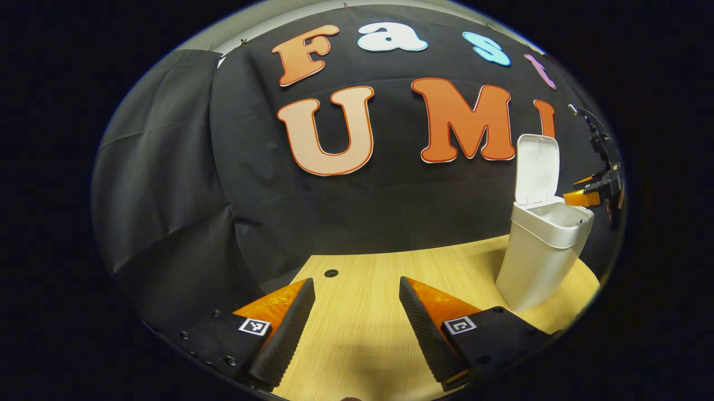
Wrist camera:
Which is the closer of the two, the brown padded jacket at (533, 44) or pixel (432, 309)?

Not in view.

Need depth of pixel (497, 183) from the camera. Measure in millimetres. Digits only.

479

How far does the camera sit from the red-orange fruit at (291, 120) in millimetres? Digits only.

Not in frame.

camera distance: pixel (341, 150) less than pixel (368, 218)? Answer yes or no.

Yes.

